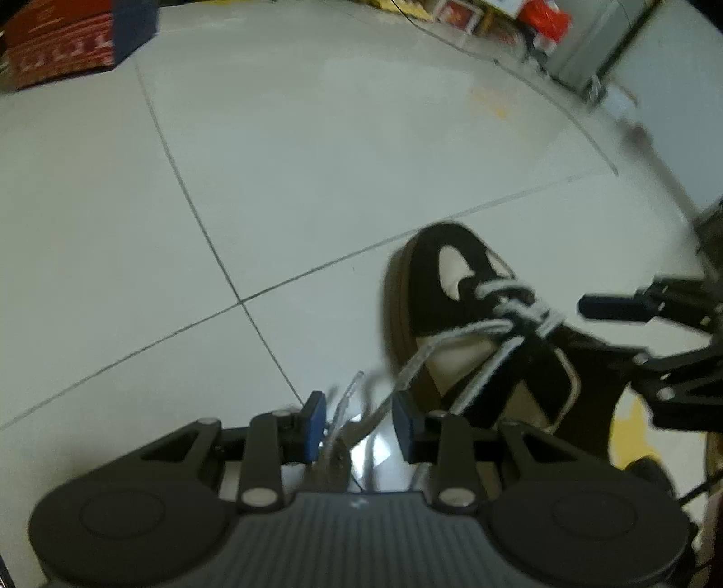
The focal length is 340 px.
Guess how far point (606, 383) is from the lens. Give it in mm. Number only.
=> 140
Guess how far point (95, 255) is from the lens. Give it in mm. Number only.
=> 179
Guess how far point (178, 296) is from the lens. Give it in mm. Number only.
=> 189
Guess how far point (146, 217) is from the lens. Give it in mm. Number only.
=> 204
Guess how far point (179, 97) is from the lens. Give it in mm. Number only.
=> 279
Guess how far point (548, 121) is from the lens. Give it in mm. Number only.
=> 687
